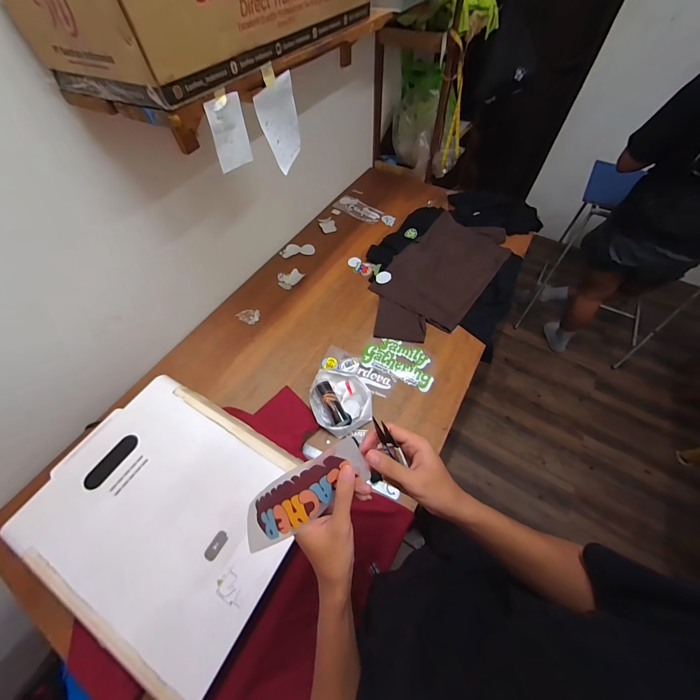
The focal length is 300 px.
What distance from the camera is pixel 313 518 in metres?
0.32

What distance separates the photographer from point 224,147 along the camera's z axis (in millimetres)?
534

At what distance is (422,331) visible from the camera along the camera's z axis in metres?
1.02

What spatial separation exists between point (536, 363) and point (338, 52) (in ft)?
6.24

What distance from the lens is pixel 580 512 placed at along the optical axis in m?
1.45

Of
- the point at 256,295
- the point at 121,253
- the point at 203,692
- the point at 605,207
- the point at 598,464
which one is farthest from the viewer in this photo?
the point at 598,464

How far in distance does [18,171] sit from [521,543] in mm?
1077

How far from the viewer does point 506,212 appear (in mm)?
1417

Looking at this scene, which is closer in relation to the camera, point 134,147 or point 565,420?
point 134,147

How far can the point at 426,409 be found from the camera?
882 millimetres

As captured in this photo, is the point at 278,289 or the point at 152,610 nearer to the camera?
the point at 152,610

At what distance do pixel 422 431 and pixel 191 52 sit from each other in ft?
2.96

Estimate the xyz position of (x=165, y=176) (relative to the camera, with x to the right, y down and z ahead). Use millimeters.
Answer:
(-510, -478, 820)

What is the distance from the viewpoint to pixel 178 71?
42.7cm

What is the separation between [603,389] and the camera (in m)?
1.87

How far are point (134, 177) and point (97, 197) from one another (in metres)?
0.10

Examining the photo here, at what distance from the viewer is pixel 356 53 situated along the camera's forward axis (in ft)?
3.90

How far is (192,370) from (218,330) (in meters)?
0.17

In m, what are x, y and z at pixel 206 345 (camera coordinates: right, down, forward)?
(-0.488, -0.015, 1.011)

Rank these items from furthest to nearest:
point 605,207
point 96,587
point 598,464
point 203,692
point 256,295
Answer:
point 598,464
point 605,207
point 256,295
point 96,587
point 203,692

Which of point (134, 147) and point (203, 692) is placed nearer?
point (203, 692)

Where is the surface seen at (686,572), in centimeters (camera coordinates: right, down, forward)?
(141.7, 93.9, 125.4)

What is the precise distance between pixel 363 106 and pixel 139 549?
1772 mm
